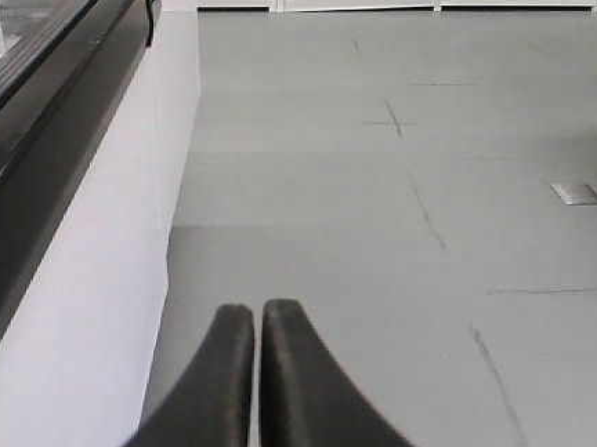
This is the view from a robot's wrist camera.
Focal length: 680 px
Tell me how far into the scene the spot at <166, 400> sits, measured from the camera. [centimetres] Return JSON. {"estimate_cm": 8.5}
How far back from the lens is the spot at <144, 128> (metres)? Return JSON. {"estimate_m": 0.905}
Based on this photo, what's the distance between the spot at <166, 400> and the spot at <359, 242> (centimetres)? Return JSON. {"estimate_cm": 175.6}
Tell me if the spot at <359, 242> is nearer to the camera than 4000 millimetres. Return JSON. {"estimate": true}
